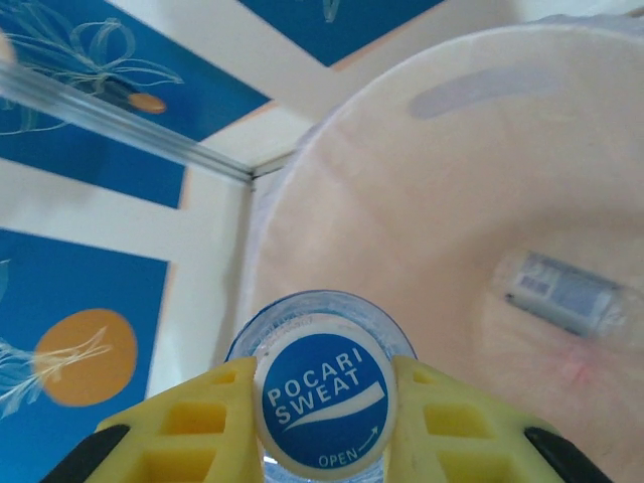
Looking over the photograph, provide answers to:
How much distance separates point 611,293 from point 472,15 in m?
0.329

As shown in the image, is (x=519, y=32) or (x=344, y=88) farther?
(x=344, y=88)

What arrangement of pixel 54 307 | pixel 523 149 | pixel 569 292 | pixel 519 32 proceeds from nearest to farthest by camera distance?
pixel 519 32 → pixel 523 149 → pixel 569 292 → pixel 54 307

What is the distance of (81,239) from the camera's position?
681 millimetres

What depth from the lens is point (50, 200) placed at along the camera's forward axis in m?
0.655

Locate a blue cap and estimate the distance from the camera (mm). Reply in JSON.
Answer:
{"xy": [322, 404], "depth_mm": 70}

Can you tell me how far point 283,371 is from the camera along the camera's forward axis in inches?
2.87

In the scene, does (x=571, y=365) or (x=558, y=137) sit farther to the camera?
(x=571, y=365)

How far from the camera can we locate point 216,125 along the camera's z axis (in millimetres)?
746

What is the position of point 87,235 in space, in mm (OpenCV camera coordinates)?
(-408, -10, 687)

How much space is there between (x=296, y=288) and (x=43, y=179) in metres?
0.589

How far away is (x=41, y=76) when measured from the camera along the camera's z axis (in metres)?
0.634

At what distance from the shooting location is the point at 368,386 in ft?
0.235

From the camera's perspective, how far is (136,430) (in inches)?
2.44

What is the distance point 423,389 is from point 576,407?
1.269 feet

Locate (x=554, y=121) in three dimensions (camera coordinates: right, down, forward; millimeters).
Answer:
(139, -71, 232)

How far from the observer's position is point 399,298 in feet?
1.170

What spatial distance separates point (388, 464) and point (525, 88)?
219 mm

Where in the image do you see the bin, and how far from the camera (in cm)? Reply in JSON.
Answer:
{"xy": [403, 201], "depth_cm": 31.2}
